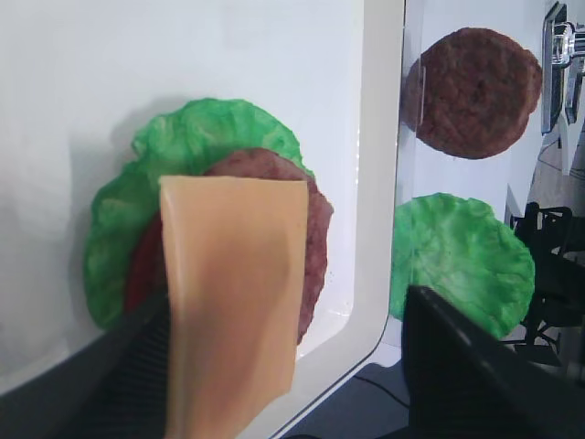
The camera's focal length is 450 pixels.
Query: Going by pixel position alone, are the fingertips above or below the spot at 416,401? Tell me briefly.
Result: The fingertips appear above the spot at 416,401 in the picture.
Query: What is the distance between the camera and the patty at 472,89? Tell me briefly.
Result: Estimated at 30.5 cm.
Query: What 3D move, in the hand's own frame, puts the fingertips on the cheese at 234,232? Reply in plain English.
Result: 1.8 cm left, 1.4 cm up and 1.5 cm forward, relative to the hand.
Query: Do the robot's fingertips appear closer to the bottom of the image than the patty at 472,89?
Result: Yes.
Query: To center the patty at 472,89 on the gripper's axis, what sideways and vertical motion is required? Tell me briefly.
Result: Move 12.2 cm right and 2.9 cm up.
